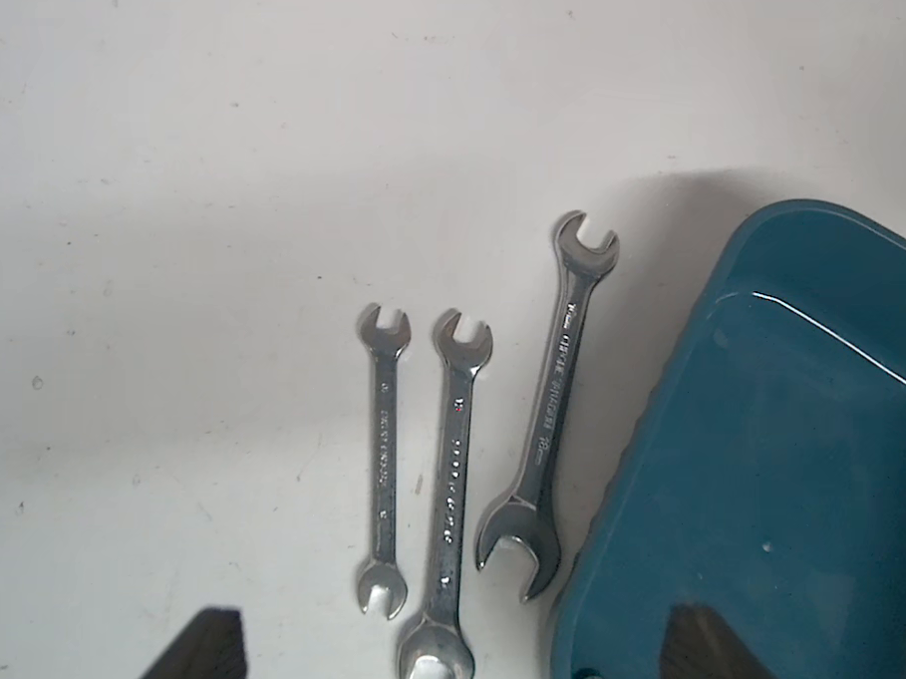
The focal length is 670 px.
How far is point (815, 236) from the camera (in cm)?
31.2
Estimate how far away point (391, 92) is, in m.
0.38
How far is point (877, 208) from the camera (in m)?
0.39
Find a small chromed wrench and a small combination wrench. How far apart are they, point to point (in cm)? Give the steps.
Small chromed wrench: pixel (517, 520), depth ≈ 29.0 cm
Small combination wrench: pixel (385, 342), depth ≈ 31.4 cm
Difference in the image plane ≈ 9.2 cm
Depth difference = 31.4 - 29.0 = 2.4 cm
Total distance = sqrt(difference in the image plane^2 + depth difference^2) = sqrt(9.2^2 + 2.4^2) = 9.5 cm
